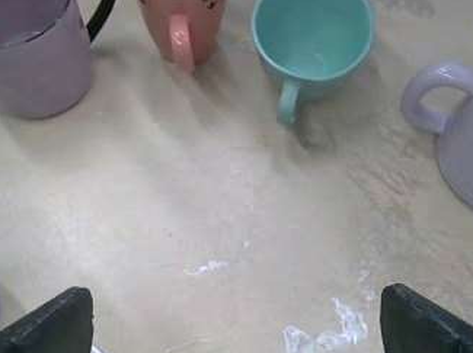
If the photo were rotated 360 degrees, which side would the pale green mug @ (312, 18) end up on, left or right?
Right.
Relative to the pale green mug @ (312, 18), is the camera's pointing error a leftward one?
Yes.
